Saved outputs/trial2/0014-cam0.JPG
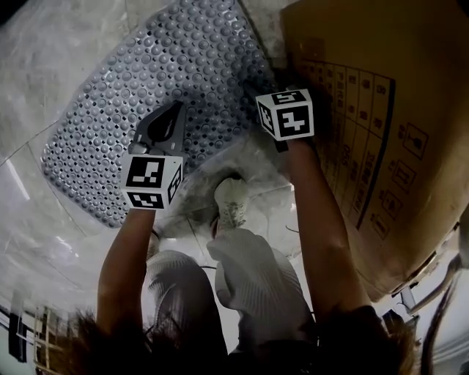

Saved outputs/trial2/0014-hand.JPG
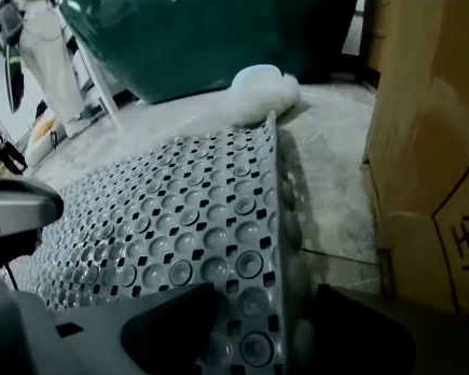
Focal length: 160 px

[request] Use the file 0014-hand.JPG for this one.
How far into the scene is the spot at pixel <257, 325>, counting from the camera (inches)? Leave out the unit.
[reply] 3.1
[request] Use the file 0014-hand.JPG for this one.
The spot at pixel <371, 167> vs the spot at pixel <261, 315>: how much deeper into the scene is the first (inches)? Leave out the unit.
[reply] 1.3
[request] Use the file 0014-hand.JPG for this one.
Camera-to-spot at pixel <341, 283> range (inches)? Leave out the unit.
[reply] 3.3
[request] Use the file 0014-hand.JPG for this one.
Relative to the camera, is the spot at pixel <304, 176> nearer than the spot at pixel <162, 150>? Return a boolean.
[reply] True
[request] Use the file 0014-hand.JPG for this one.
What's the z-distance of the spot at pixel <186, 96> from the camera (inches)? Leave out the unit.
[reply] 23.3
